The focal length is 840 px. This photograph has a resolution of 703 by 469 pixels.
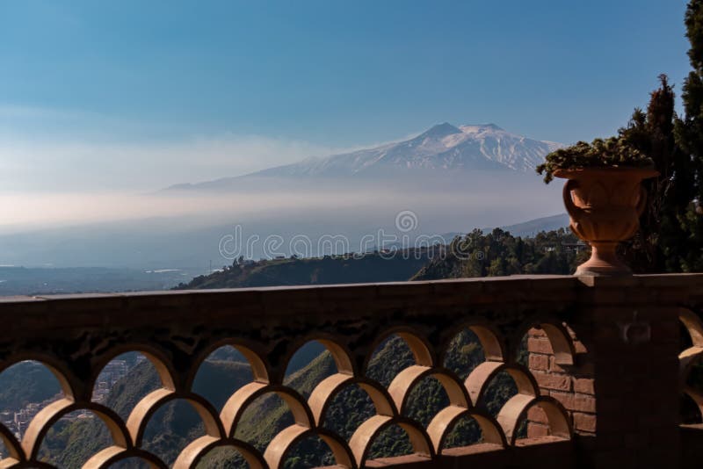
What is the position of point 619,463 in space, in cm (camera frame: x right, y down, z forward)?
(180, 154, 563)

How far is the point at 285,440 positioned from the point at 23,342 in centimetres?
149

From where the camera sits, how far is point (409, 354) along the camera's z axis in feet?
67.8

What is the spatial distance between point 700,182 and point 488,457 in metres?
8.10

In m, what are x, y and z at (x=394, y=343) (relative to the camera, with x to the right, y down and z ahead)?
(1.14, 2.92, 22.41)

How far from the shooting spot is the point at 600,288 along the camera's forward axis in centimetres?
556

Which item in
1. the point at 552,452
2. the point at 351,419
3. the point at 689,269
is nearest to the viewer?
the point at 552,452

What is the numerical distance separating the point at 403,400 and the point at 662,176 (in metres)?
8.88

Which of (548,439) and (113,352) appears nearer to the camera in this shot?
(113,352)

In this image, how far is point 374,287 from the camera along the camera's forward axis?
4.86 m

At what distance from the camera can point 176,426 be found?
2295cm

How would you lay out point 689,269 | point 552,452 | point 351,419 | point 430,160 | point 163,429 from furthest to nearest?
point 430,160 > point 163,429 > point 351,419 > point 689,269 > point 552,452

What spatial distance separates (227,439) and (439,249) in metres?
26.5

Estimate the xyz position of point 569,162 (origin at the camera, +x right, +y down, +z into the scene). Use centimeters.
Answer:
(146, -48, 559)

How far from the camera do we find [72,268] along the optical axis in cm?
7281

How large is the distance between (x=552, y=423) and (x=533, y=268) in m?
18.2

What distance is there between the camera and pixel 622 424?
5609 millimetres

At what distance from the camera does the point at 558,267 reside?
23031 mm

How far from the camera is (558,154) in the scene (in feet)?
18.4

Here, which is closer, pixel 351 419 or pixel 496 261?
pixel 351 419

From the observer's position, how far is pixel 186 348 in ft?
14.1

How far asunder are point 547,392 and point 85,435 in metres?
20.6

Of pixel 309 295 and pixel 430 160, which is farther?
pixel 430 160
